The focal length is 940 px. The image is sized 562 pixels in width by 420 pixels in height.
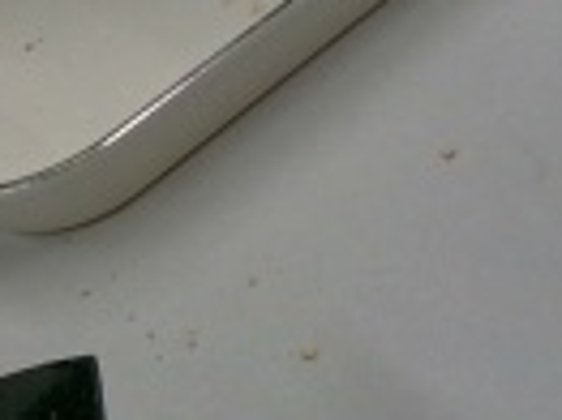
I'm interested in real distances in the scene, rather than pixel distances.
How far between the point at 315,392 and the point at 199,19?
9.2cm

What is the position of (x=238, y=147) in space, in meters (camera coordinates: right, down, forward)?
(-0.007, -0.011, 0.180)

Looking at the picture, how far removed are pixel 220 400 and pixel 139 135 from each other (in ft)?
0.155

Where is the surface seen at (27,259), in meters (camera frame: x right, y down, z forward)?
(-0.043, 0.009, 0.176)

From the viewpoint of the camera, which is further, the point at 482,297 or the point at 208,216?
the point at 208,216

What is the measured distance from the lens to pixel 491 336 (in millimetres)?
138

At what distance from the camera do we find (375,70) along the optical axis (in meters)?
0.183

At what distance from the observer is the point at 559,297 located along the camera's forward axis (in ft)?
0.452

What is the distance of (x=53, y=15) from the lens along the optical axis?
0.218 m

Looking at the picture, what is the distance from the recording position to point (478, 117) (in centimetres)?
16.7

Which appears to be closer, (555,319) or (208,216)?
(555,319)

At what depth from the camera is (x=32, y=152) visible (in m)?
0.190

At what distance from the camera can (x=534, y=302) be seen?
5.47 inches

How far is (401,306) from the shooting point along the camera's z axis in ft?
0.479

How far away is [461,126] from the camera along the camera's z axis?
0.167 metres

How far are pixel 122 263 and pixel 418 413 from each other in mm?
62

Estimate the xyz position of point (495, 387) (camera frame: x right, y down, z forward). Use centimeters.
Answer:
(3.1, 2.6, 13.2)

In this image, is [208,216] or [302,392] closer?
[302,392]

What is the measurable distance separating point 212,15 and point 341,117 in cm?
4.1

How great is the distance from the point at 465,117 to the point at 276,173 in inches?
1.39
